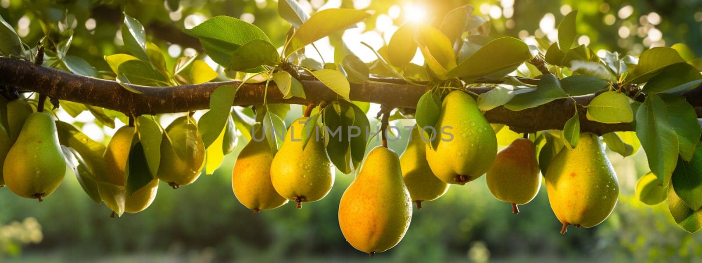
Is the cluster of pears located at (282, 170)'s width bigger than 40 mm?
Answer:
yes
Is the pear located at (375, 203)'s width bigger than 100 mm?
Answer:
no
length the green leaf located at (657, 137) please
Tell me briefly.
Answer:
The object referred to as the green leaf located at (657, 137) is roughly 83 mm long.
The pear located at (375, 203) — how long is it? Tell me briefly.
Answer:
The length of the pear located at (375, 203) is about 102 mm.
